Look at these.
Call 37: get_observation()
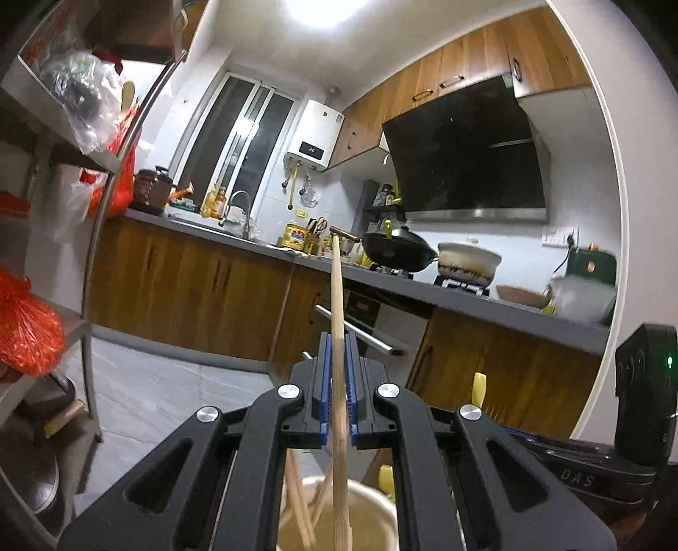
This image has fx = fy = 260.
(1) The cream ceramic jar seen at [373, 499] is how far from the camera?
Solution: I'd estimate 116 mm.
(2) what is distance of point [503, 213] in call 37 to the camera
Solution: That's 951 mm.
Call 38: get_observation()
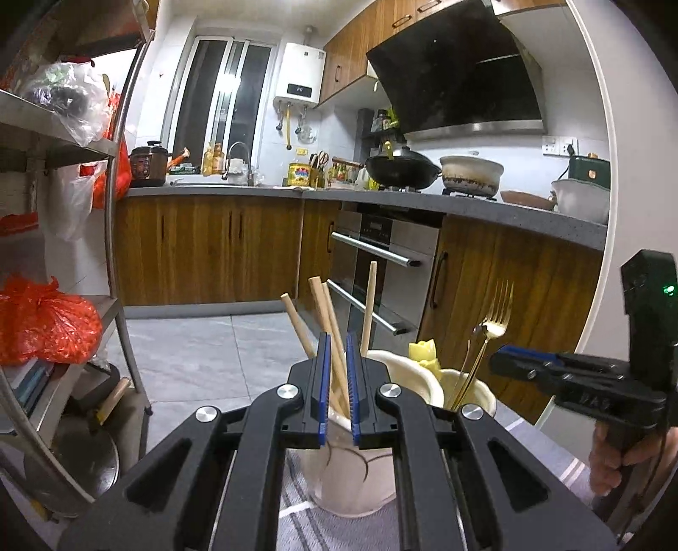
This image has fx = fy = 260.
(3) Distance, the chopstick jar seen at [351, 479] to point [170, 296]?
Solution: It's about 1554 mm.
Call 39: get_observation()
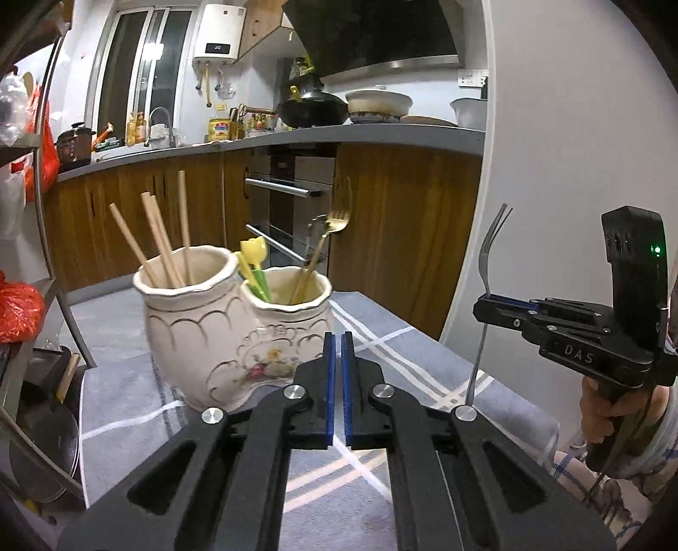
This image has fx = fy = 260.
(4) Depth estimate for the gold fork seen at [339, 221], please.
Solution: 264 mm or so.
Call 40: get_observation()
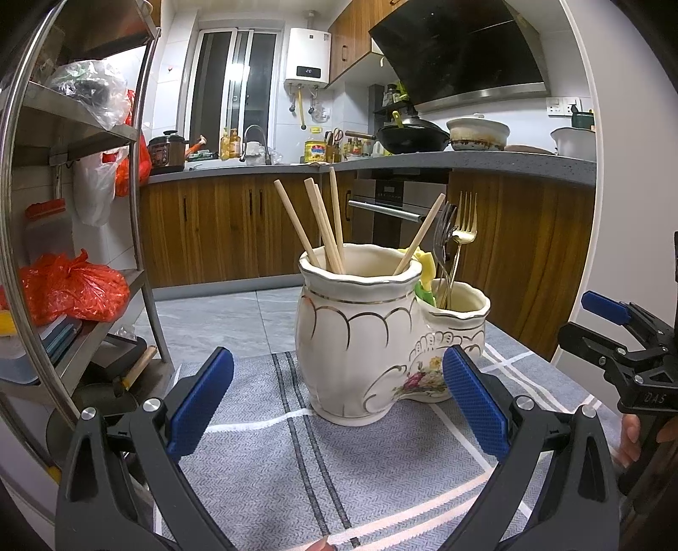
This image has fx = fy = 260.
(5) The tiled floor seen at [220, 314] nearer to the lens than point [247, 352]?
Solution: No.
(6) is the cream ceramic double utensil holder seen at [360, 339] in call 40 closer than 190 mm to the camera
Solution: Yes.
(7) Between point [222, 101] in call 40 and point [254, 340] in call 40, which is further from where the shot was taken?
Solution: The farther one is point [222, 101] in call 40.
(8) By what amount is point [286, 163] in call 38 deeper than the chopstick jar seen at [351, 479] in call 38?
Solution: About 1773 mm further away.
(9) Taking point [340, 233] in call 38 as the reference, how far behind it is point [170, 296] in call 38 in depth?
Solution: Around 210 mm, I think.
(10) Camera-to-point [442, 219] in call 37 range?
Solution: Somewhere near 1315 mm.
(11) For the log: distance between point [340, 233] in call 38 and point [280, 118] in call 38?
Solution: 1332 mm or so.
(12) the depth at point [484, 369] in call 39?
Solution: It's 338 mm away.
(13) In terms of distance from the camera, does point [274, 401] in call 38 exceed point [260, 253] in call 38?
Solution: No.
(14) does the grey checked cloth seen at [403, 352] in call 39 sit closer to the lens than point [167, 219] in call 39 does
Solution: Yes.
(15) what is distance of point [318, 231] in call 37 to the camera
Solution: Depth: 1936 mm.
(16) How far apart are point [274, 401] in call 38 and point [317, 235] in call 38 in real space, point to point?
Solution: roughly 1299 mm
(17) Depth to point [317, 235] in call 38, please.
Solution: Roughly 1342 mm.
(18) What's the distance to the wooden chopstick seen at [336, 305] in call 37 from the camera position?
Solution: Looks like 142 mm.
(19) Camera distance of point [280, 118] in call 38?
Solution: Looks like 1757 mm.
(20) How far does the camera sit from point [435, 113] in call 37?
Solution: Its depth is about 1009 mm.
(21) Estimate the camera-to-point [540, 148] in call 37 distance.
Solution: Depth: 700 mm.
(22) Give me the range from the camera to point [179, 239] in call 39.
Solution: Approximately 1368 mm.
